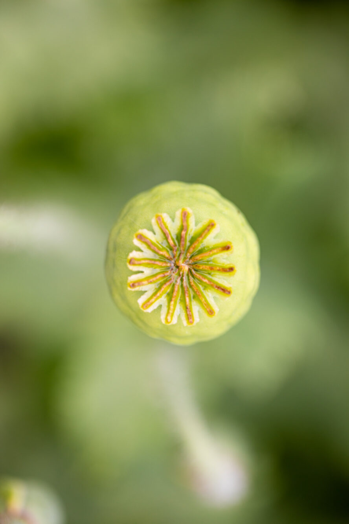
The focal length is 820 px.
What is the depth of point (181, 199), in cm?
18.9
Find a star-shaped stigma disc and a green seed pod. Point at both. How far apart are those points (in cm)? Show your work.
Star-shaped stigma disc: pixel (180, 267), depth ≈ 18.2 cm
Green seed pod: pixel (183, 262), depth ≈ 18.3 cm
Gap in the image plane ≈ 0.1 cm
Depth gap = 18.3 - 18.2 = 0.1 cm
Distance = √(gap in the image plane² + depth gap²) = √(0.1² + 0.1²) = 0.1 cm
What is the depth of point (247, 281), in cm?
19.2
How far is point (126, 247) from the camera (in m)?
0.186
